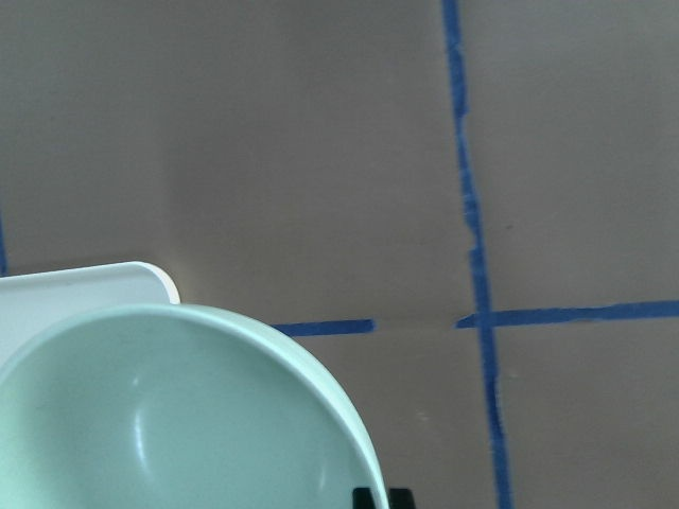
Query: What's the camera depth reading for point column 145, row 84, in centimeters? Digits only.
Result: 37.8
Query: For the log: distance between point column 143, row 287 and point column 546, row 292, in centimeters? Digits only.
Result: 29.4
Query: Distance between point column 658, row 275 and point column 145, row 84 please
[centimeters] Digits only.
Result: 37.8
